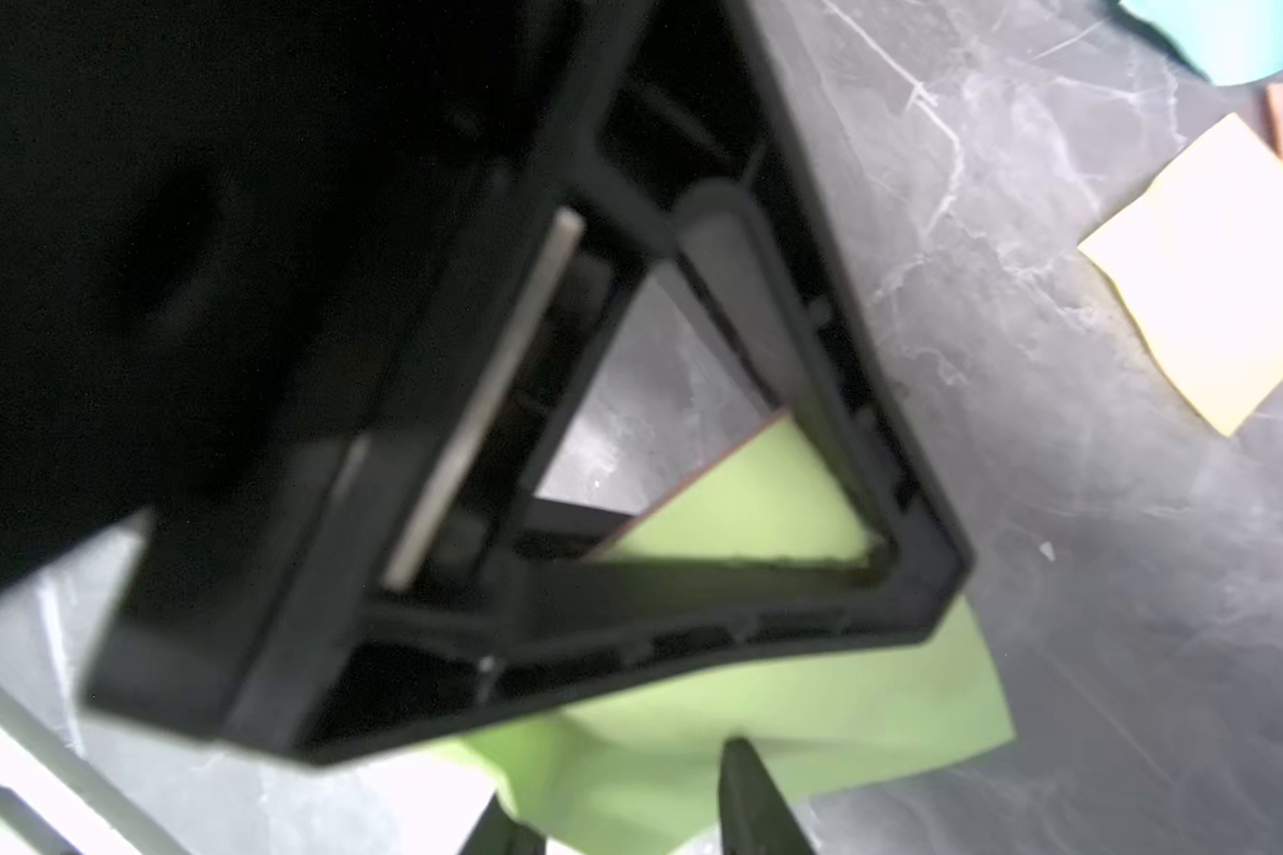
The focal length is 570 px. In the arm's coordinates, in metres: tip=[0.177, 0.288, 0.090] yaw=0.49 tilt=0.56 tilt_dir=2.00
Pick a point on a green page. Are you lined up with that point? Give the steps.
Green page: pixel (771, 500)
Spot straight below the gripper: (608, 651)
Gap right in the picture ≈ 0.017 m
Gap up in the picture ≈ 0.043 m
Picture right, in the arm's axes = (cos(yaw), sin(yaw)) = (cos(0.49), sin(0.49)) = (0.882, 0.471)
Picture up, in the arm's axes = (-sin(yaw), cos(yaw)) = (-0.471, 0.882)
Move = gap right × picture right + gap up × picture up = 0.017 × (0.882, 0.471) + 0.043 × (-0.471, 0.882) = (-0.005, 0.046) m
Target = tip + move = (0.177, 0.288) + (-0.005, 0.046) = (0.172, 0.334) m
Distance to move = √((-0.005)² + 0.046²) = 0.046 m
Lined up (within 0.02 m)? 0.046 ≥ 0.02, so no
